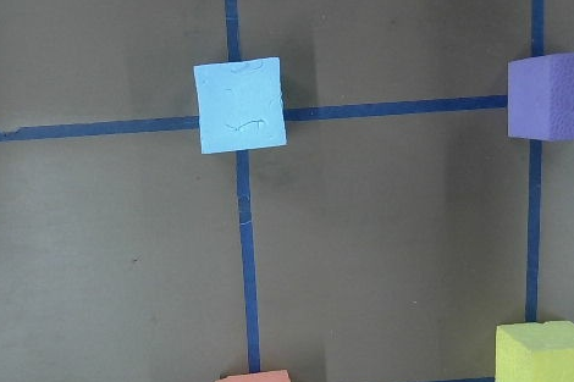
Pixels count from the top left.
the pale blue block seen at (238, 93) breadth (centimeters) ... 5.8
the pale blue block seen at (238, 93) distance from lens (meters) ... 0.390
